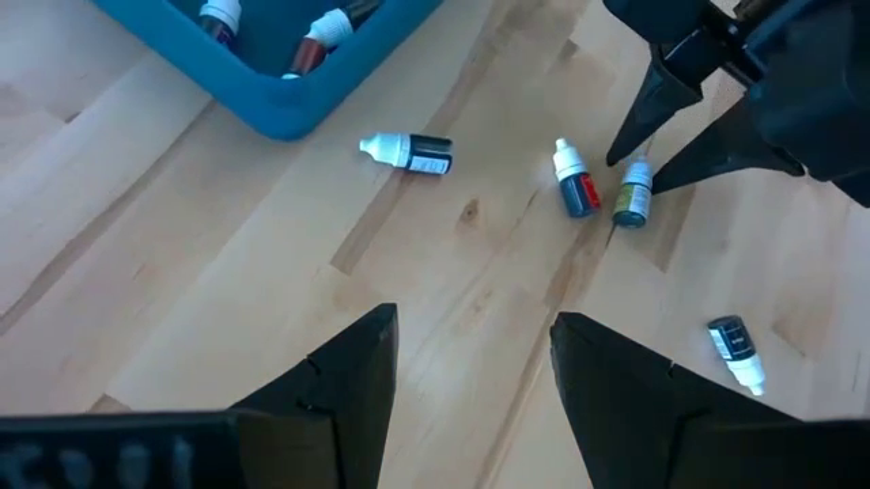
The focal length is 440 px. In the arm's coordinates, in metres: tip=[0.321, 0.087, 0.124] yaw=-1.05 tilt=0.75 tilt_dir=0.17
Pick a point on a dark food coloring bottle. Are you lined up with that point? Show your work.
Dark food coloring bottle: pixel (729, 332)
Going straight down, the gripper lands at: (388, 365)
Error right in the image ≈ 0.204 m
Error up in the image ≈ 0.022 m
Image right, in the arm's axes = (cos(yaw), sin(yaw)) = (cos(-1.05), sin(-1.05)) = (0.498, -0.867)
Image up, in the arm's axes = (-sin(yaw), cos(yaw)) = (0.867, 0.498)
Move = error right × image right + error up × image up = 0.204 × (0.498, -0.867) + 0.022 × (0.867, 0.498) = (0.121, -0.166) m
New position = tip + move = (0.321, 0.087) + (0.121, -0.166) = (0.442, -0.079) m
Distance to move = √(0.121² + (-0.166)²) = 0.205 m
Lined up (within 0.02 m)? 0.205 ≥ 0.02, so no
